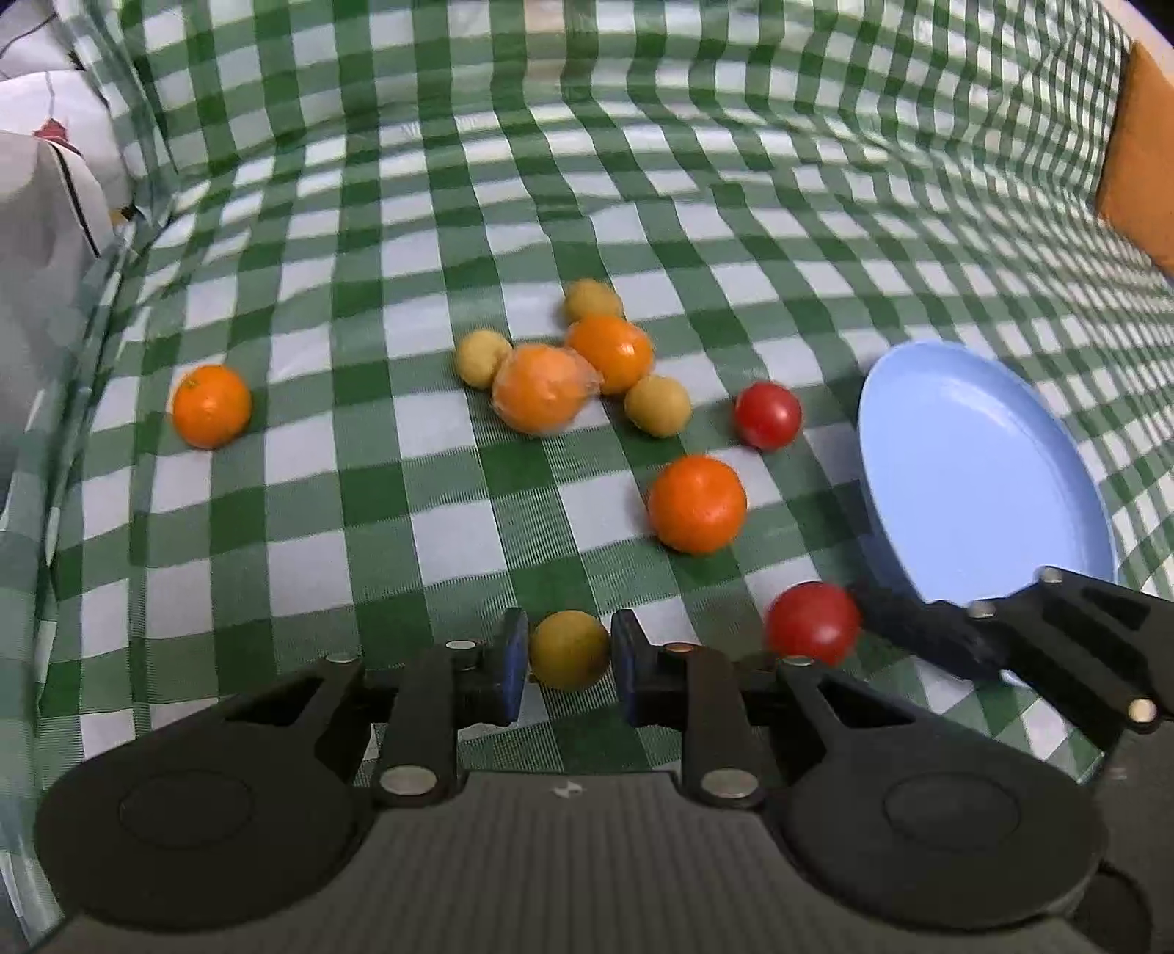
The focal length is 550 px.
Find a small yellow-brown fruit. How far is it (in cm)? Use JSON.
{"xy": [658, 405], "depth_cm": 23.4}
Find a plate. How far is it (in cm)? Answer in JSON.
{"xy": [984, 494], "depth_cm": 23.9}
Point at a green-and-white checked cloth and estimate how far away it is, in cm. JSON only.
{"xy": [797, 187], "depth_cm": 35.8}
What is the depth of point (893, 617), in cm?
15.2
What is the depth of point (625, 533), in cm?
21.9
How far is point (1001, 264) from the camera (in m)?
0.364
